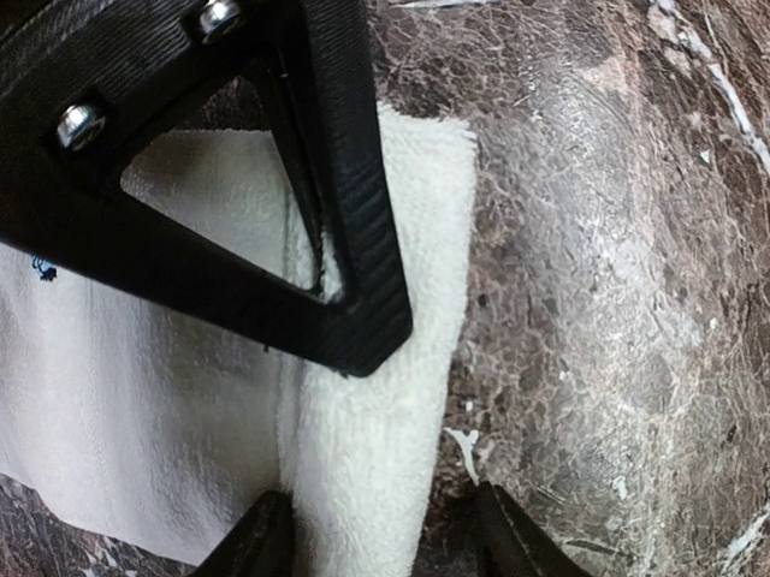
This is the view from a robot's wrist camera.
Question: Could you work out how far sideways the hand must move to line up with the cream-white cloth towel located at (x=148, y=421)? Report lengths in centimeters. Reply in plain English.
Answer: In the left-right direction, the cream-white cloth towel is displaced from the claw by 7.0 cm left.

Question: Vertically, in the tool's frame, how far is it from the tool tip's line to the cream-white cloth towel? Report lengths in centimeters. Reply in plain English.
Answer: According to the wrist camera, the cream-white cloth towel sits relative to the claw's center line at 0.8 cm up.

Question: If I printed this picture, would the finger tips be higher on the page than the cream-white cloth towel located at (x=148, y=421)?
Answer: No.

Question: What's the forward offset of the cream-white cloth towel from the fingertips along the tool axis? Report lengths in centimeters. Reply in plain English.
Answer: The cream-white cloth towel lies ahead of the gripper tips, along the gripper axis, by 1.9 cm.

